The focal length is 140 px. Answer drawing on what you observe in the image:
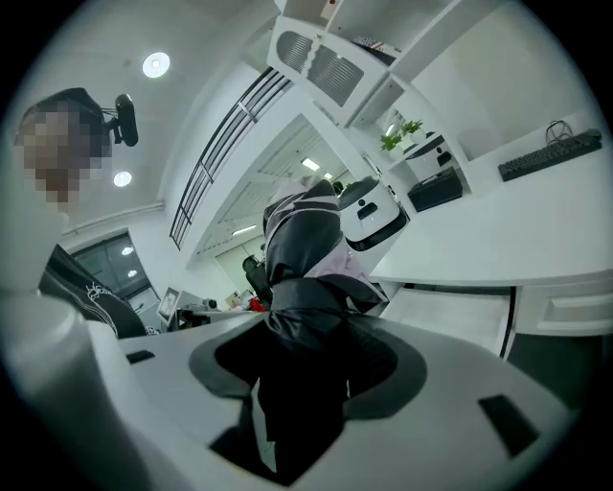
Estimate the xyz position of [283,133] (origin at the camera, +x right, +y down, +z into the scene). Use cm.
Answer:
(-35.1, -166.4, 186.1)

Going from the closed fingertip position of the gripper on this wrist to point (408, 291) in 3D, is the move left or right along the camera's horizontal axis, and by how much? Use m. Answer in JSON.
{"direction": "right", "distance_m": 0.351}

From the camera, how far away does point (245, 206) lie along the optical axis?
3.74 meters

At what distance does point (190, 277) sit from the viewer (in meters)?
3.70

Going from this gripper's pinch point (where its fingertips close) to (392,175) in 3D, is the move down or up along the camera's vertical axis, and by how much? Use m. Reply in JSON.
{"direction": "up", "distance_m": 0.339}

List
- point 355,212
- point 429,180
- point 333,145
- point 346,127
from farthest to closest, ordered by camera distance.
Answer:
point 333,145
point 355,212
point 346,127
point 429,180

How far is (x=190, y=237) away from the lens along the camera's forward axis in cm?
318.2

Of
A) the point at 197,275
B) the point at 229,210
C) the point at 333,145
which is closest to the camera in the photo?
the point at 333,145

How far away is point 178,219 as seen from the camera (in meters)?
3.34

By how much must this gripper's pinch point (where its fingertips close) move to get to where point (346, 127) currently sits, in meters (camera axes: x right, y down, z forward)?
(0.180, -0.560, 0.408)

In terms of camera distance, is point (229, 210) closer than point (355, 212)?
No

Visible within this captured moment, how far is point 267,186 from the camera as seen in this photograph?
3526mm

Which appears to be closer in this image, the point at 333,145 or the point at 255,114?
the point at 333,145

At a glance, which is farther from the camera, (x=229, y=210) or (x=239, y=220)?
(x=239, y=220)

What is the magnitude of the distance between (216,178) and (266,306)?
8.037 ft

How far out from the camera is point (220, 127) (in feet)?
7.06

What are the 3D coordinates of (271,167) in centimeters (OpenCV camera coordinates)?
(-76.8, -169.6, 293.7)

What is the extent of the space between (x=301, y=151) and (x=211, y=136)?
6.665ft

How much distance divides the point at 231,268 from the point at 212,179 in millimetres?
3181

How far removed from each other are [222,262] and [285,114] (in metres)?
4.69

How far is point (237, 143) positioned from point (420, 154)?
279.6 cm

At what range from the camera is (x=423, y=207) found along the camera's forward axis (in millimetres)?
511

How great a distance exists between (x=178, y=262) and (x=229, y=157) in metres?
3.65

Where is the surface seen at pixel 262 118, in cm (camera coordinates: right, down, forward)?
(-66.8, -193.6, 176.7)

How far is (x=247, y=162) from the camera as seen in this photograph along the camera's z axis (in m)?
2.09

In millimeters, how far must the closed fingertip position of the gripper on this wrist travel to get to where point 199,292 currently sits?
5079

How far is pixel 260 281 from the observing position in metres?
1.74
